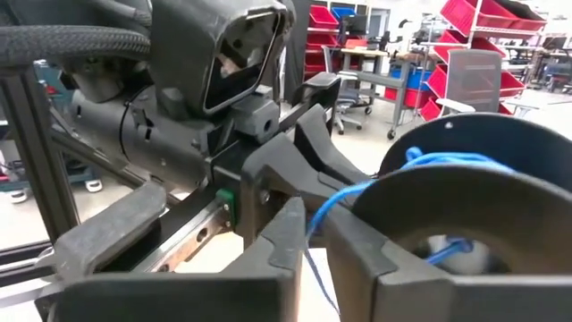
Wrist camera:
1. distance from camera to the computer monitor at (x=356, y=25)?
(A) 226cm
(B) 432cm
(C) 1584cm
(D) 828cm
(B)
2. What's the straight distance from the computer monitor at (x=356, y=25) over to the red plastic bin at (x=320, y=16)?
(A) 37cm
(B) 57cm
(B)
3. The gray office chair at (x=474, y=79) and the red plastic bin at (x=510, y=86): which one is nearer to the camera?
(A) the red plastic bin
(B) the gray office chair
(B)
